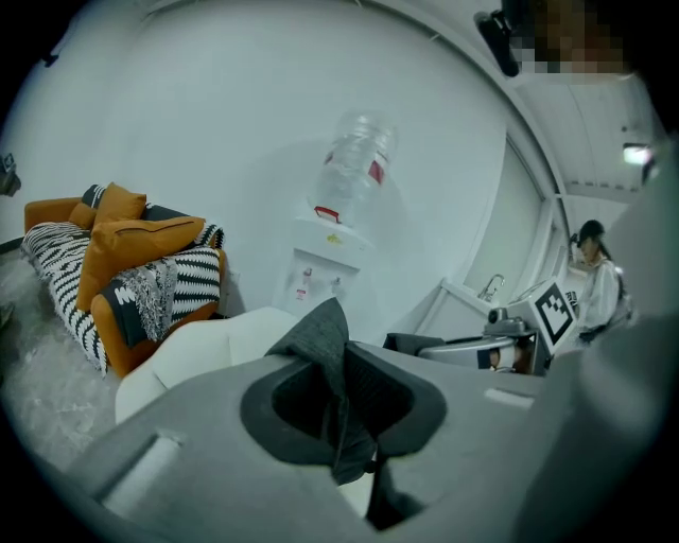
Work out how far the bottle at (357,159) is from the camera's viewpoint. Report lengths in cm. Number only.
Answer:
49.1
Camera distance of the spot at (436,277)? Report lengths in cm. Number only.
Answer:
103.0
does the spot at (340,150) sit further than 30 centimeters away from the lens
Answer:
yes
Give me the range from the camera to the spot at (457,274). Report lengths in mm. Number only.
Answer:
1064
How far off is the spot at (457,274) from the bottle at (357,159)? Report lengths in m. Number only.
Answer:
1.105
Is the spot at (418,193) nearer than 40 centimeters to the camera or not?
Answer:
no
